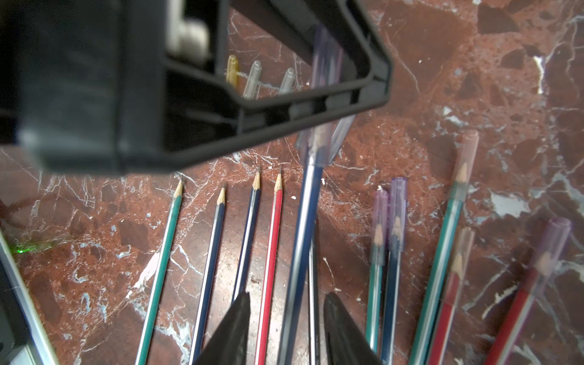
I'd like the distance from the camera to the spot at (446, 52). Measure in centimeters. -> 15.8 cm
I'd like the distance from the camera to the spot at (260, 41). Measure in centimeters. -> 19.2 cm
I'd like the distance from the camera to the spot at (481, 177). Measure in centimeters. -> 14.0 cm
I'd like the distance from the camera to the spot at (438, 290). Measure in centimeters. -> 12.8 cm
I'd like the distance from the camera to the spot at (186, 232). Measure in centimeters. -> 17.5 cm
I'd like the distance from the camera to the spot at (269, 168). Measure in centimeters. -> 17.0 cm
